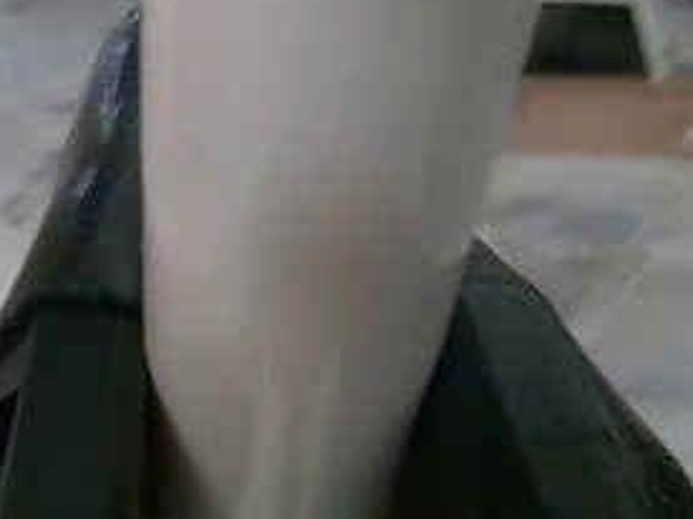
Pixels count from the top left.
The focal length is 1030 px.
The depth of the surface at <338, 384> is 7cm.
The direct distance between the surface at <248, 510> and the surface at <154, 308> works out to 2cm.
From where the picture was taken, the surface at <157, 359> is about 7cm away.
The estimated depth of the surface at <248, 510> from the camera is 8cm.
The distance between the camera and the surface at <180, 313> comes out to 6cm.
